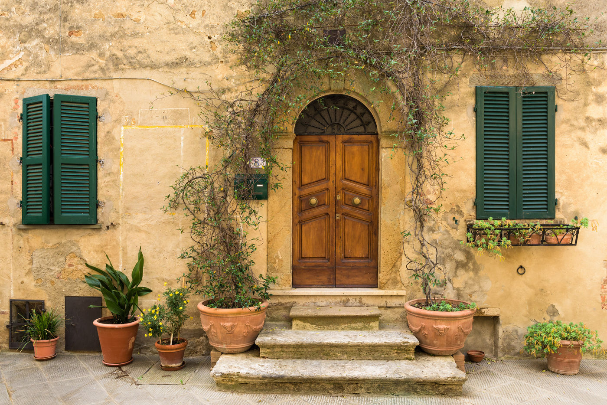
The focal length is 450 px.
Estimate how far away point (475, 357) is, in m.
4.80
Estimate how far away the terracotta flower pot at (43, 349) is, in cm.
489.8
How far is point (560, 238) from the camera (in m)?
4.77
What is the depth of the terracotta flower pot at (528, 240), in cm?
477.7
